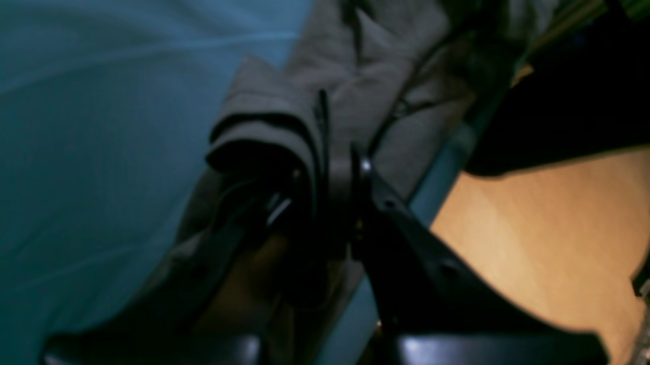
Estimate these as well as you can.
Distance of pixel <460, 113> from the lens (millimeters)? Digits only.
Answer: 220
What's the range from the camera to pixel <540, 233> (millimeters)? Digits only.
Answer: 1120
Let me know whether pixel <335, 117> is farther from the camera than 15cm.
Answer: yes
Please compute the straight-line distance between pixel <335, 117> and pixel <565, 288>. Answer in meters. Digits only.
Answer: 1.404
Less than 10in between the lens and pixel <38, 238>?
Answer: yes
